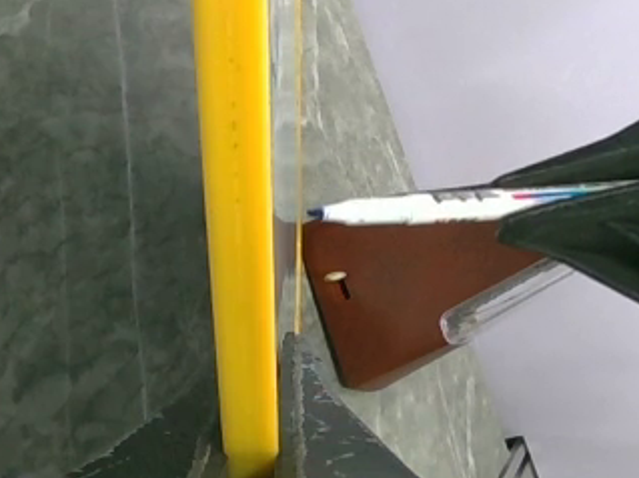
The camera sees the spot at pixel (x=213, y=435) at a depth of nine centimetres.
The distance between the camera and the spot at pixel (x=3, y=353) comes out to twenty-six centimetres.
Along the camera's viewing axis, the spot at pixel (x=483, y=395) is seventy-one centimetres out.
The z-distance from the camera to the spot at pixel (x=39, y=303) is twenty-eight centimetres.
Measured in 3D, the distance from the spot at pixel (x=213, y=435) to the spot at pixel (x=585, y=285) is sixty-nine centimetres.
